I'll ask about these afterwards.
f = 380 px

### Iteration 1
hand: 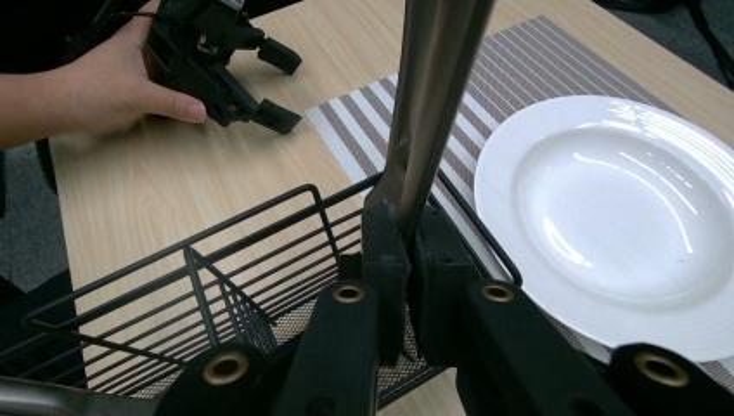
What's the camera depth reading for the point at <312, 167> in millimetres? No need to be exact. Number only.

335

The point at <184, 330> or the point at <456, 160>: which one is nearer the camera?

point at <184, 330>

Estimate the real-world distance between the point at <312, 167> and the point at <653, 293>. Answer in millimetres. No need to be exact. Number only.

274

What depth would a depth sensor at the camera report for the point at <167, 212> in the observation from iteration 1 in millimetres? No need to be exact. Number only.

317


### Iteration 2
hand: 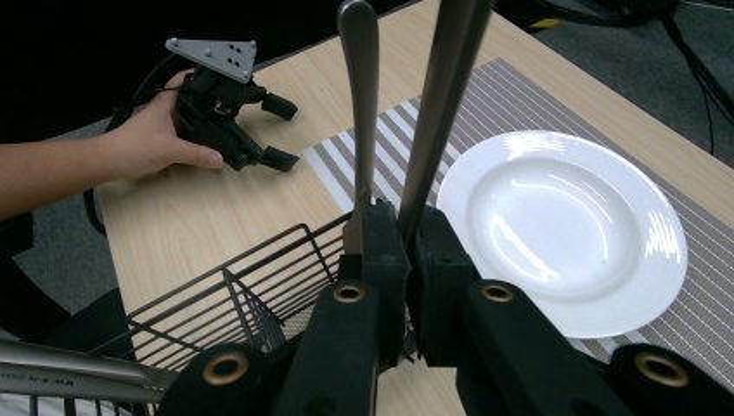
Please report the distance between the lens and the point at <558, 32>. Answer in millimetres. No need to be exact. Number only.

1524


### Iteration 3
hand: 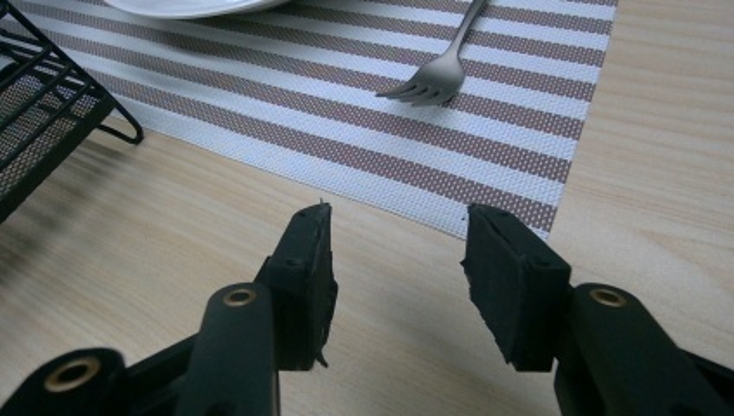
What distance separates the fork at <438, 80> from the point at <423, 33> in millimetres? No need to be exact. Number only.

40

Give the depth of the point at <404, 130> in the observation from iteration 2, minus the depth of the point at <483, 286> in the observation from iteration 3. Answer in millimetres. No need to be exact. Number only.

364

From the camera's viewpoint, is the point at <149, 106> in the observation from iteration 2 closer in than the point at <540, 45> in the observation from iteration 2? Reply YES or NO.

YES

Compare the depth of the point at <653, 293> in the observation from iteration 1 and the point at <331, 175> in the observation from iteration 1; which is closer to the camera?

point at <653, 293> in the observation from iteration 1

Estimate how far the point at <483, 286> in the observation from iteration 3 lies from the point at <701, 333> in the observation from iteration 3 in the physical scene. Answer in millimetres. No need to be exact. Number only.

84

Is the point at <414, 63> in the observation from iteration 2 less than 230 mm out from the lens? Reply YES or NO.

NO

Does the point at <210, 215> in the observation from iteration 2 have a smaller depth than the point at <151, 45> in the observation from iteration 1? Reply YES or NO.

NO

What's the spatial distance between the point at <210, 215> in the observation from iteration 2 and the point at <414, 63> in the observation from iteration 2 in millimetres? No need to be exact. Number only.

332

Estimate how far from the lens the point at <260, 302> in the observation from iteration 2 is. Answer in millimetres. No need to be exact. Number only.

268

